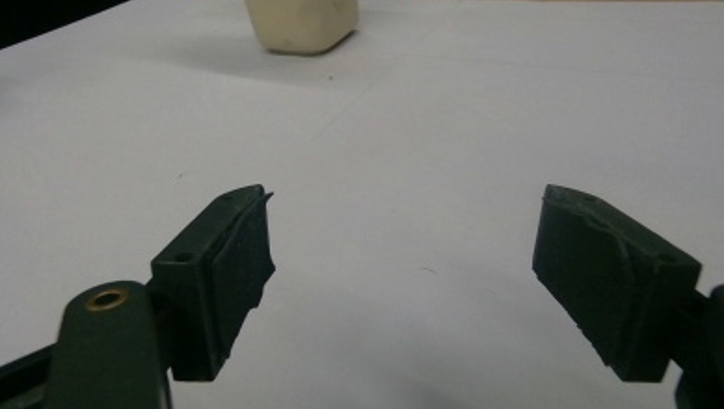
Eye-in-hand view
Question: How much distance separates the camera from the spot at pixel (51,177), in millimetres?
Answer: around 260 millimeters

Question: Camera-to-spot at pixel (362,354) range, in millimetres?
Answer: around 144 millimeters

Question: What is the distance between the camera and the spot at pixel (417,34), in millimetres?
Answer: around 358 millimeters

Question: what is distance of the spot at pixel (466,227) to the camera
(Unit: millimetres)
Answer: around 181 millimeters

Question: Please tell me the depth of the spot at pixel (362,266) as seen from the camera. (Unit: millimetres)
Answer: around 173 millimeters

